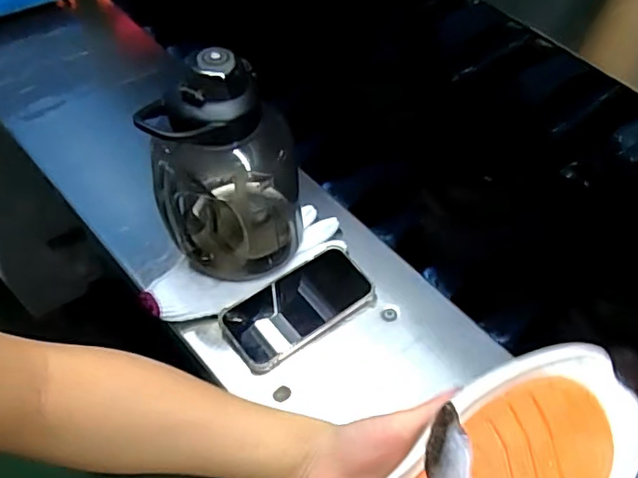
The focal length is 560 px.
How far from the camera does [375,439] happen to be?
348 mm

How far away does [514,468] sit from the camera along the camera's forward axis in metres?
0.33

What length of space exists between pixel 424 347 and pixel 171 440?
0.25 meters

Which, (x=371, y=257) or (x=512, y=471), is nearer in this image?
(x=512, y=471)

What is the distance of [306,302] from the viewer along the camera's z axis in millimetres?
679

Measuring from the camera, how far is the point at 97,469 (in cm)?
34.5

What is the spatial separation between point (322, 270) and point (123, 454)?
0.36m

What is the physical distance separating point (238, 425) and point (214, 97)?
0.23 m

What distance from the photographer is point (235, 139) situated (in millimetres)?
432

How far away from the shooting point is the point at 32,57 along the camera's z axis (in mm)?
655

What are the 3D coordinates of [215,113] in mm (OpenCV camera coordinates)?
(-70, -87, 420)

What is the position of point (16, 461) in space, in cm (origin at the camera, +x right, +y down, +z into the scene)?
(-28.6, 21.6, 57.3)

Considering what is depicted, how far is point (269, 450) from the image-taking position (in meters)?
0.35

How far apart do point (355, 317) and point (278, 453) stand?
0.20 m

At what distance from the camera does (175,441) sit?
1.119 ft

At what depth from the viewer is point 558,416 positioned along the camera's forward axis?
32.6 centimetres

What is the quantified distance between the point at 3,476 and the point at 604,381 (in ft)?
1.78

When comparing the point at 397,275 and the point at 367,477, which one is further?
the point at 397,275

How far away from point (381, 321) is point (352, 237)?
0.319 ft

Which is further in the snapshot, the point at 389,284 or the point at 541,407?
the point at 389,284

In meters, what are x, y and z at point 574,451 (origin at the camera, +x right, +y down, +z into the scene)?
(0.159, 0.132, 0.321)
